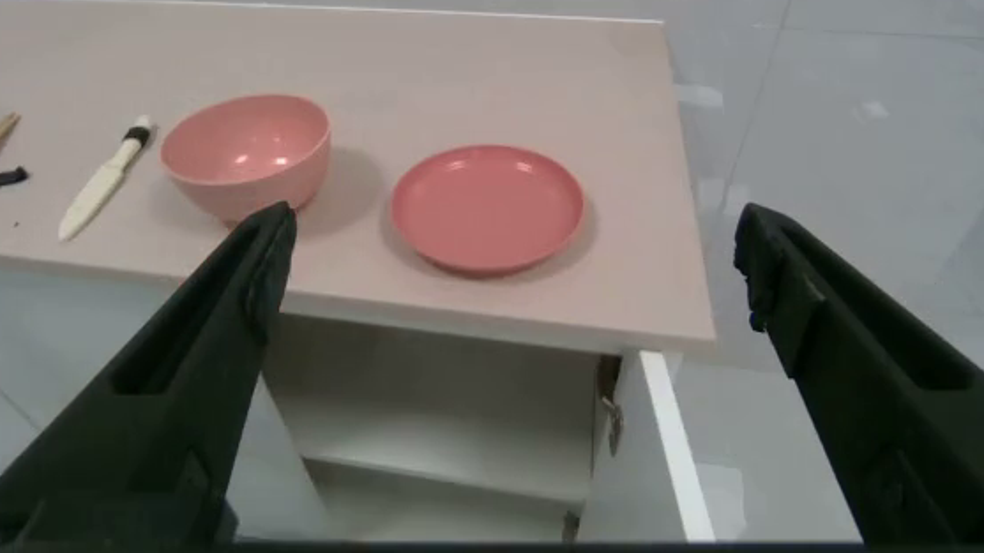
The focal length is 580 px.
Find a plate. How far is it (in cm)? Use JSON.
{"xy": [488, 200], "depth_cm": 53.0}
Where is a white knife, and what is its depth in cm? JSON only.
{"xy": [96, 193], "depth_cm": 54.9}
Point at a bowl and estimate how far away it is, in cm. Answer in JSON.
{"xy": [244, 152], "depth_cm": 55.8}
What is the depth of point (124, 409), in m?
0.073
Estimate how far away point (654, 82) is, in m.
0.689
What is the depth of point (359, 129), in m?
0.627
